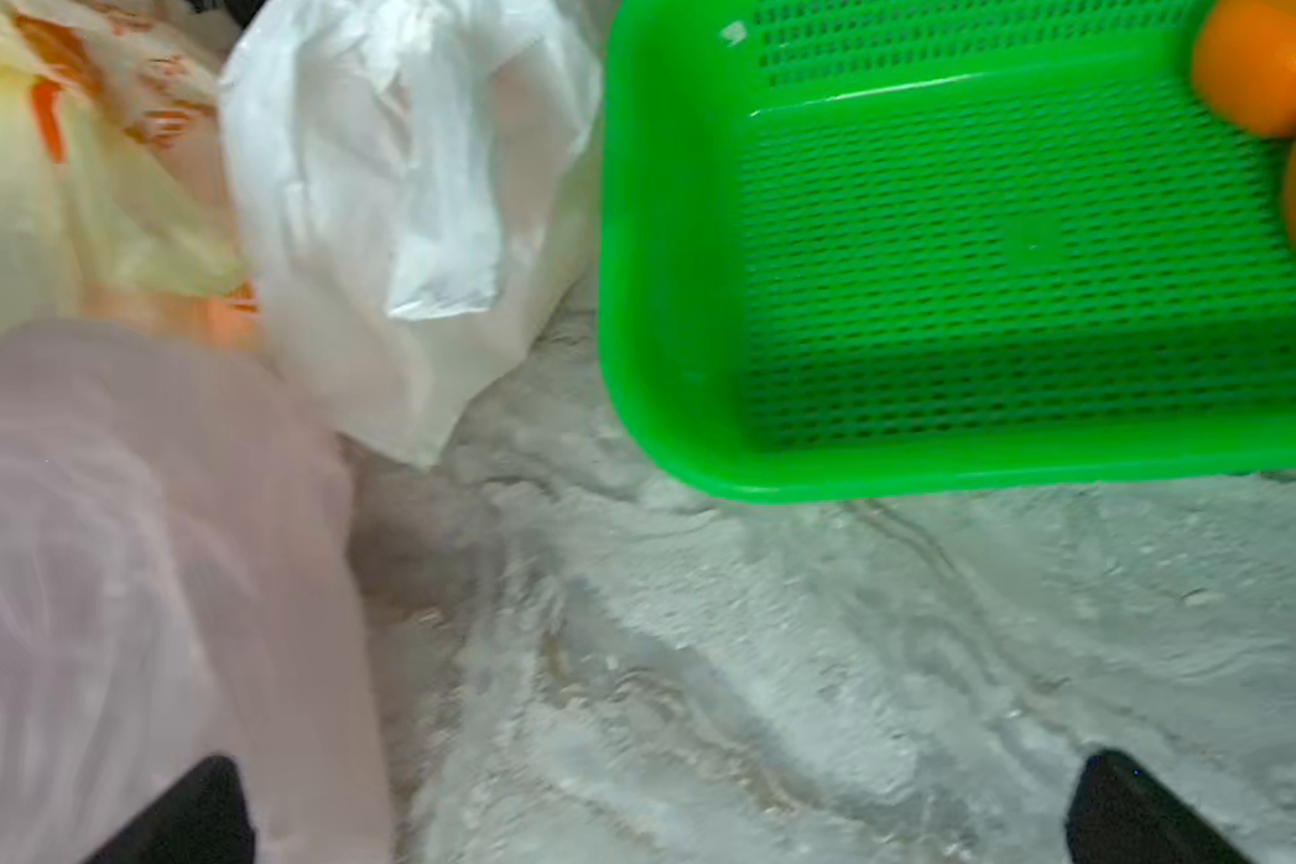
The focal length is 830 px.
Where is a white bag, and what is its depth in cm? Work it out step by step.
Location: (412, 67)
Endpoints: (224, 121), (595, 161)
Size in pixels = sqrt((595 - 224)^2 + (161 - 121)^2) = 373 px
Actual size ≈ 14.8 cm
Depth = focal length * actual size / size in pixels = 830 * 14.8 / 373 = 32.9 cm
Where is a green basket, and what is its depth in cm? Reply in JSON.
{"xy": [948, 269], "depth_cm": 41.4}
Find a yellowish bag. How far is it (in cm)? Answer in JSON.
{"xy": [74, 88], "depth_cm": 35.4}
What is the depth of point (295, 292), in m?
0.347
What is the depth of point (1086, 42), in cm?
44.6
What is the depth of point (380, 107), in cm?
32.5
